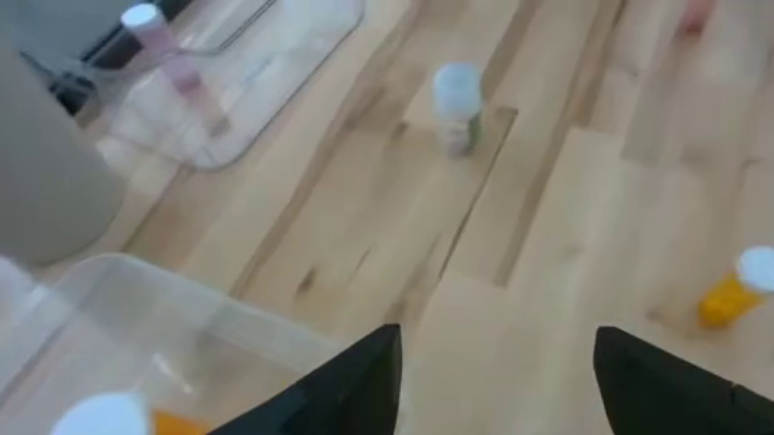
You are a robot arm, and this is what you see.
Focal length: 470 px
The lateral correction needed for the white cap at column 766, row 268 is to the right.
Looking down the gripper's axis, the fingertips are behind the white cap at column 766, row 268 by 12.9 cm.
